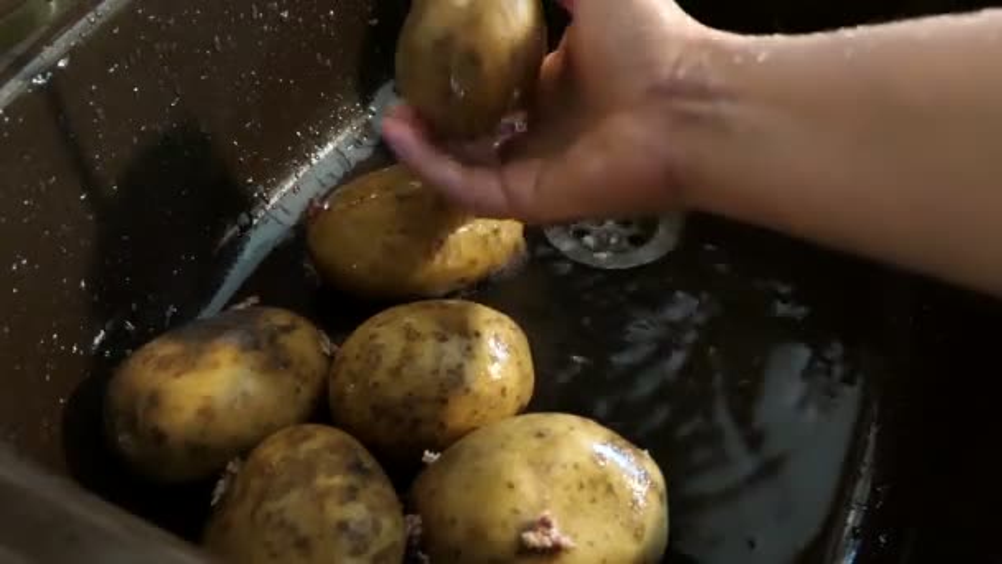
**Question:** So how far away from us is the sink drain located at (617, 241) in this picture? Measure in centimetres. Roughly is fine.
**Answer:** 101

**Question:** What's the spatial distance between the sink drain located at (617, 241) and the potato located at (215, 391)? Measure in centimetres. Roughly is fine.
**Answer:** 25

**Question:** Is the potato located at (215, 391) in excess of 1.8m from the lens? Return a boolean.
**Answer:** false

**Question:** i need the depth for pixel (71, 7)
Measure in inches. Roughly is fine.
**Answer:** 35

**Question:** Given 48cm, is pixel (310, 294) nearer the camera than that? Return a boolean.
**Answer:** false

